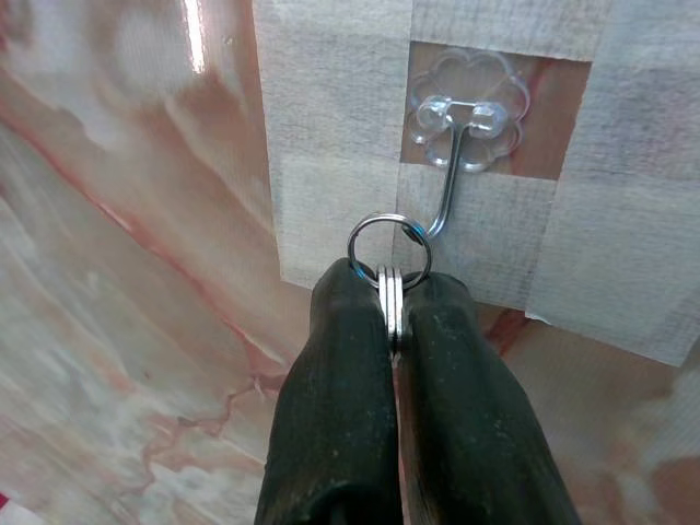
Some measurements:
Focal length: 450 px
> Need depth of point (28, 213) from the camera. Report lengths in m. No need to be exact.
0.17 meters, roughly.
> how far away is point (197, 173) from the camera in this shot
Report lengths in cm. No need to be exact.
About 13 centimeters from the camera.
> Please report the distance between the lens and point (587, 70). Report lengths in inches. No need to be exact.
Maybe 3 inches.
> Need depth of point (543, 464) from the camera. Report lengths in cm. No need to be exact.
Somewhere near 6 centimeters.
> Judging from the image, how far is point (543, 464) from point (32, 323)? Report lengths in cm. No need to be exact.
My estimate is 26 centimeters.
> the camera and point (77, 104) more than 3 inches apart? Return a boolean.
true
